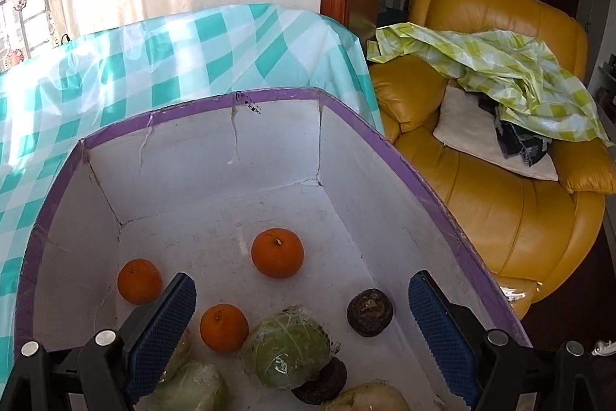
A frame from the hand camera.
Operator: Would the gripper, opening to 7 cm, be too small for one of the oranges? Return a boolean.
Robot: False
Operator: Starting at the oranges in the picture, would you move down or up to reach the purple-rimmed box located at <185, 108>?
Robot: Up
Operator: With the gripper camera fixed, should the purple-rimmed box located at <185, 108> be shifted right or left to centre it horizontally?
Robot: Right
